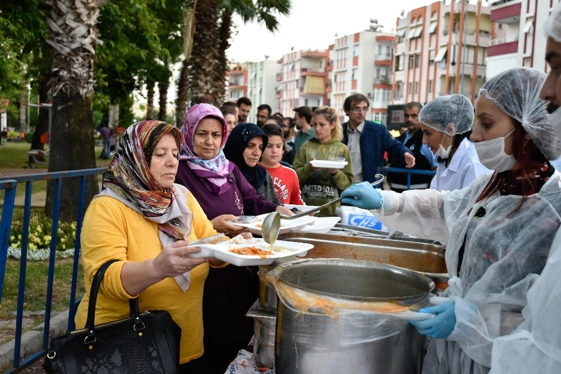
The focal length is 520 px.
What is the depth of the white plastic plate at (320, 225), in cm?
318.9
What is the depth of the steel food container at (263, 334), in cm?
218.6
